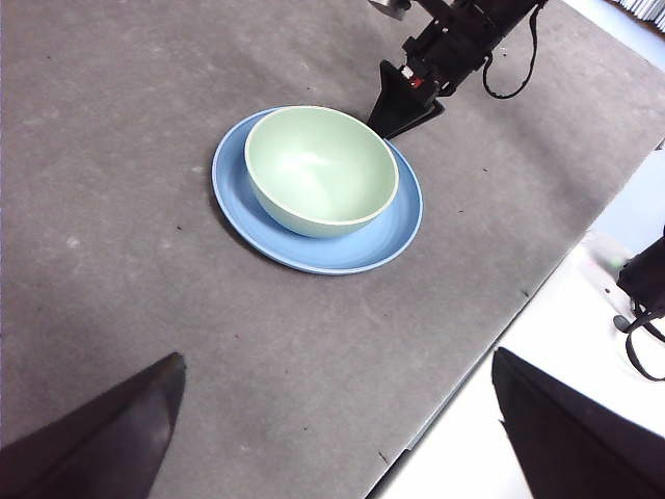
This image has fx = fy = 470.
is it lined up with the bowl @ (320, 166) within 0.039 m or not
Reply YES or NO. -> YES
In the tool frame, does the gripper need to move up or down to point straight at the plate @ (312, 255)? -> down
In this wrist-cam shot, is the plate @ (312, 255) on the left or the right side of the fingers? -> left
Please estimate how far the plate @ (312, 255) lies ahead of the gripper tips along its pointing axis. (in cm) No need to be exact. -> 28 cm
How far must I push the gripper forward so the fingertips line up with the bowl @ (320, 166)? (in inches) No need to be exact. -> 15 in
